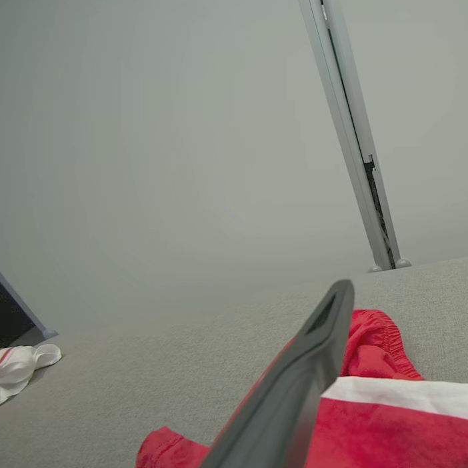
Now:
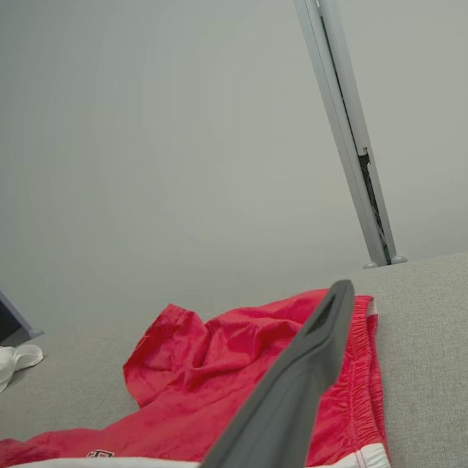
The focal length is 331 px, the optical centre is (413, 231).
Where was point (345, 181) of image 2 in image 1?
[351, 186]
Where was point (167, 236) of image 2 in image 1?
[177, 239]
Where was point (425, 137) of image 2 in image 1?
[428, 143]
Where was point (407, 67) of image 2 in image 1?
[411, 76]
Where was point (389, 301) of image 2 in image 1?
[393, 304]
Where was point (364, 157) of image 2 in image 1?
[369, 164]
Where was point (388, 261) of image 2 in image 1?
[392, 265]
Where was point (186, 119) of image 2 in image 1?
[197, 126]
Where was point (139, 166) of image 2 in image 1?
[151, 172]
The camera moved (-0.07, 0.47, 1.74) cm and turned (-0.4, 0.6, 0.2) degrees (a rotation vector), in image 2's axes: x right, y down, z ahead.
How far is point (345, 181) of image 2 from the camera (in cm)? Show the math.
Match in image 1: (351, 186)
Lens distortion: small
With the camera's turn undone = (351, 186) rotated by (0.4, -0.6, -0.2) degrees = (347, 184)
Parallax in y = 184 - 181 = 3 px, too small to triangulate
Depth by eye ~ 72.5 cm
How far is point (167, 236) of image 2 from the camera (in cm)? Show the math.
Match in image 1: (177, 239)
Lens distortion: small
With the camera's turn undone = (177, 239) rotated by (0.4, -0.6, -0.2) degrees = (172, 238)
Parallax in x = 172 - 167 = 5 px, too small to triangulate
Depth by eye ~ 75.9 cm
